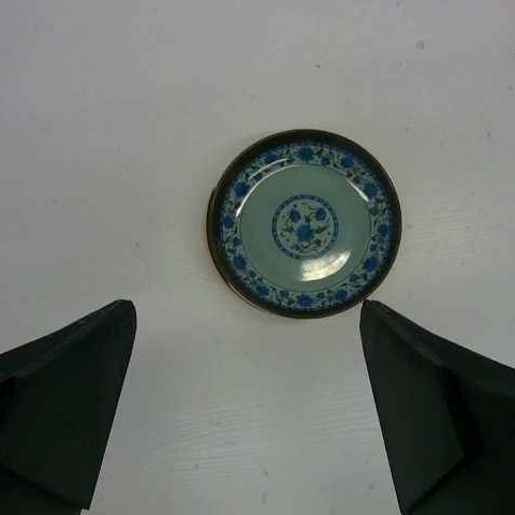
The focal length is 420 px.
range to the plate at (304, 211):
33.6 centimeters
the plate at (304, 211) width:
15.0 centimeters
